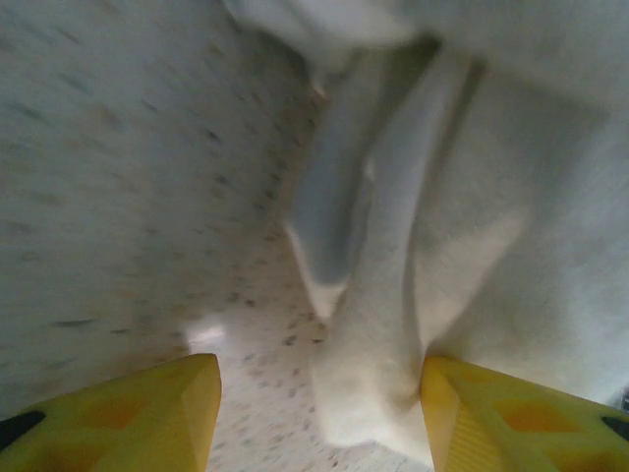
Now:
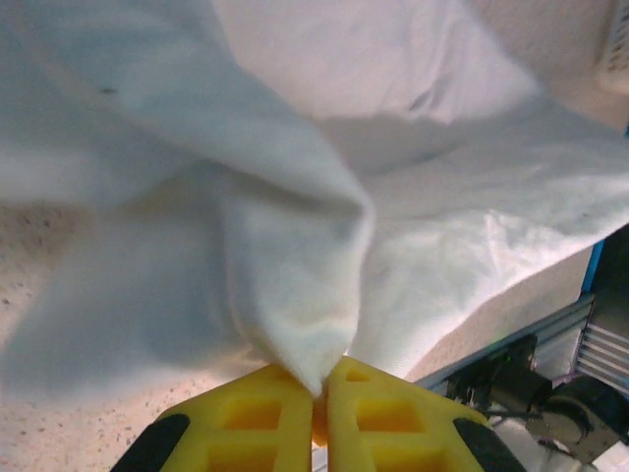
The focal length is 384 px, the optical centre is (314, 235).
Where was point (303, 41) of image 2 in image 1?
out of view
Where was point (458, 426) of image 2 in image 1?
on the gripper
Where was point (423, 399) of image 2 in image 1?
on the gripper
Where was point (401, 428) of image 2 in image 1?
on the gripper
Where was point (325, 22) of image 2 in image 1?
out of view
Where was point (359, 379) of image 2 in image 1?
on the gripper
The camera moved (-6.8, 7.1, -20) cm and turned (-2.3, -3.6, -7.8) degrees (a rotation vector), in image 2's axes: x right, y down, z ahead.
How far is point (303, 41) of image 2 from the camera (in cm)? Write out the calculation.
Same point in image 1: out of view, so can't triangulate
Estimated depth ≈ 23.8 cm
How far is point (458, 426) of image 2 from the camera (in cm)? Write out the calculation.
Same point in image 1: it moves with the camera, so can't triangulate
Estimated depth ≈ 6.0 cm
